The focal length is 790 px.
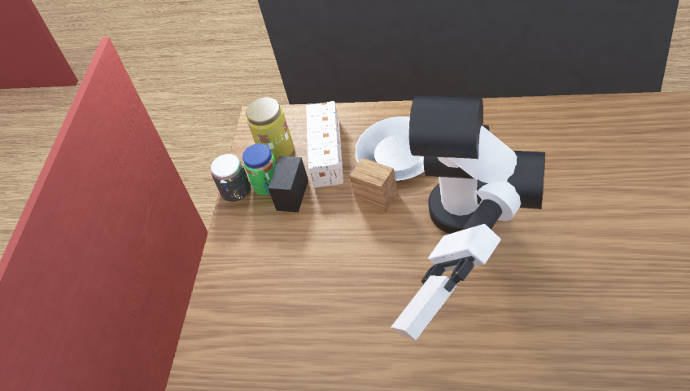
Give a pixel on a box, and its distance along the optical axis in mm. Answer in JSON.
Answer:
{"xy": [324, 145], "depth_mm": 1821}

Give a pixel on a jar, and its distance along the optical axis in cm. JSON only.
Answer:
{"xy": [230, 177], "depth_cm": 178.8}

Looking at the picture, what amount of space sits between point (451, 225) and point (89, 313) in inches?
33.83

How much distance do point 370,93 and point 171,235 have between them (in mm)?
748

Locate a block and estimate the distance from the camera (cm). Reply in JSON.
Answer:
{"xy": [373, 184], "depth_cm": 170.1}

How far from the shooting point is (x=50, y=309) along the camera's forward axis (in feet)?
5.49

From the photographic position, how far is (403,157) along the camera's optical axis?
6.064 feet

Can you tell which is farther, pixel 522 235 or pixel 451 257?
pixel 522 235

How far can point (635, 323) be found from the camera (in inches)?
59.00

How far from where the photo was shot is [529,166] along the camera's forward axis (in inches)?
56.65

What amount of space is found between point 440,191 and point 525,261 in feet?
0.74

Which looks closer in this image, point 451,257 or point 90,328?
point 451,257

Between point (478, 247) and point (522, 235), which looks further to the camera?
point (522, 235)

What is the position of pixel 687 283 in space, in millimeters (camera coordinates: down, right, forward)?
(170, 666, 1533)

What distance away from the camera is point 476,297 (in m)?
1.59

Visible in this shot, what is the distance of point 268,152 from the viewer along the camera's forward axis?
1.78 meters

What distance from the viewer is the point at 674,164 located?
1.71 meters

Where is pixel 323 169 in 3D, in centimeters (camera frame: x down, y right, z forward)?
(-5.8, -4.9, 179.2)

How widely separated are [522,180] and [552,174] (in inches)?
13.50

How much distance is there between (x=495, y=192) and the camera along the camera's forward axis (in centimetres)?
143.5
